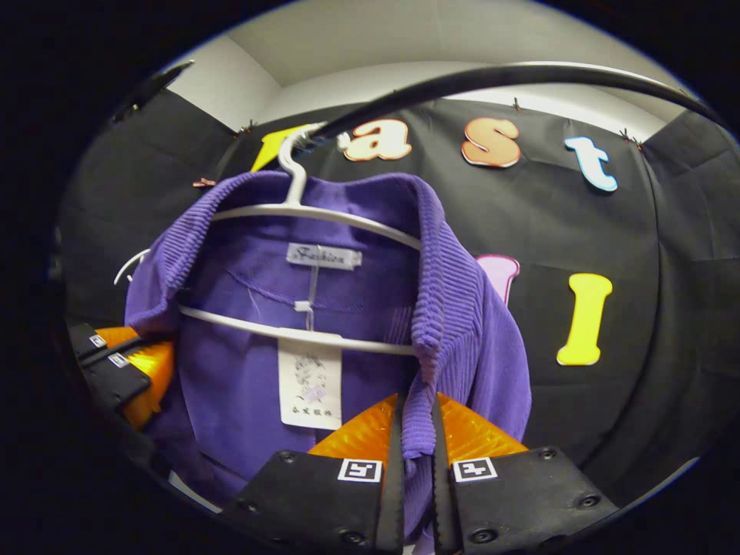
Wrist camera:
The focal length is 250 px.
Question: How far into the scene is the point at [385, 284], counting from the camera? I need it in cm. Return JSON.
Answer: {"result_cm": 16.8}

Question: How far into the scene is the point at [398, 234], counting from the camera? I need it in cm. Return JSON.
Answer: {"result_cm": 15.3}

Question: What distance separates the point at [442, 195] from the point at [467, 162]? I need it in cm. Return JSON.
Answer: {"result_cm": 16.7}

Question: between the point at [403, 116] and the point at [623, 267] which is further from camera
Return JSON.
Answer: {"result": "point at [403, 116]"}

